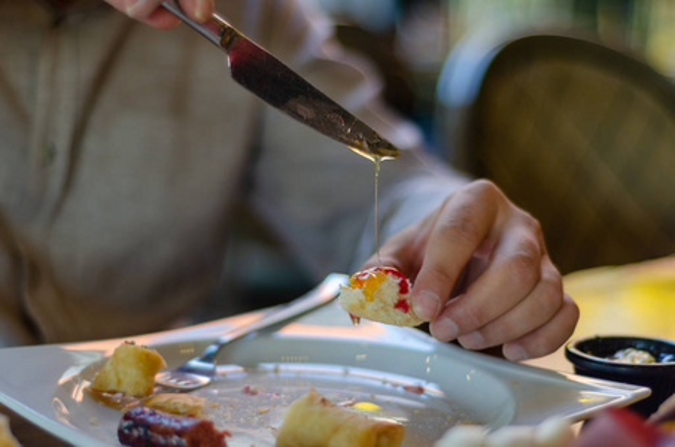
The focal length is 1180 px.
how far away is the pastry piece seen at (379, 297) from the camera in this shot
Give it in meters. Approximately 0.682 meters.
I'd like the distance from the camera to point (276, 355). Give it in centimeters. It's roughly 73.6 centimeters from the lens.
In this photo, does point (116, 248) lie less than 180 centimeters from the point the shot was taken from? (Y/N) Y
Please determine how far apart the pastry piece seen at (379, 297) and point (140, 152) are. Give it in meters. roughly 0.373 meters
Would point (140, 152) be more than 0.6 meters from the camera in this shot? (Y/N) Y
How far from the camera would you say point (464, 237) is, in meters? About 0.697 meters from the camera.
